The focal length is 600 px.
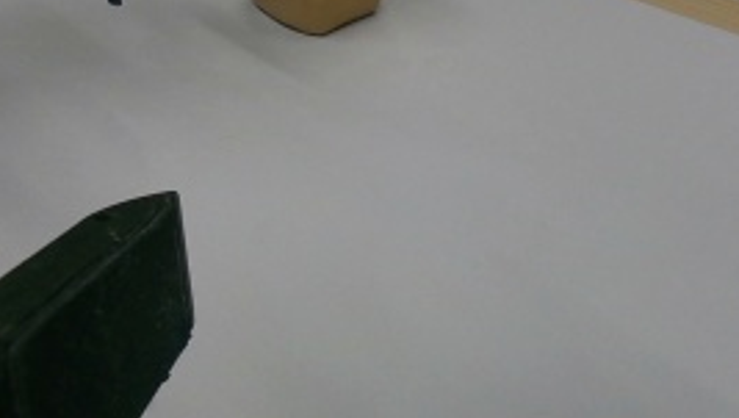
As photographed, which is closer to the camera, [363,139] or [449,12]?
[363,139]

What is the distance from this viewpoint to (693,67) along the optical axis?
30.3 cm

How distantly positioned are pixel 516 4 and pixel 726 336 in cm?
23.8

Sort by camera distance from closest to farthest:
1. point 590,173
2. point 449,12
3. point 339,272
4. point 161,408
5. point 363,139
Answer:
point 161,408, point 339,272, point 590,173, point 363,139, point 449,12

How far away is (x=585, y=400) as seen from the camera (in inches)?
7.14

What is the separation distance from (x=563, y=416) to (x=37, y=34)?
33.5 cm

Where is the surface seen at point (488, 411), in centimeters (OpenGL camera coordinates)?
(3.6, -6.1, -18.1)

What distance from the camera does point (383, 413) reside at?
0.600ft

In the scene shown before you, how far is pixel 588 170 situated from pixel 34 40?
0.303 m

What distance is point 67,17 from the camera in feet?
1.181

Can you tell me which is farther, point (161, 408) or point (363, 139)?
point (363, 139)

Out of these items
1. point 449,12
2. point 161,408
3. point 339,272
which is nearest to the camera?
point 161,408

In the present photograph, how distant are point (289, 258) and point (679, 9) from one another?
1.083 ft

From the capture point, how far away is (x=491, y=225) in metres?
0.233

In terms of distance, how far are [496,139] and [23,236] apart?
19.5cm

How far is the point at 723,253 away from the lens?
0.711 ft

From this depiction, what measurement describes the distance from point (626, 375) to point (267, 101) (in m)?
0.200

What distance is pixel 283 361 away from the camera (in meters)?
0.197

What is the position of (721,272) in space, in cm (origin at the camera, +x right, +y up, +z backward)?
(12.9, -2.4, -21.0)

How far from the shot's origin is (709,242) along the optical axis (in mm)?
221

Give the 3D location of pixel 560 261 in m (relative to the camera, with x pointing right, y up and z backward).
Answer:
(0.071, -0.019, -0.218)

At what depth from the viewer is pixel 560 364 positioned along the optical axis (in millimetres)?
190

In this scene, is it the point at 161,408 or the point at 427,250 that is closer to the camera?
the point at 161,408
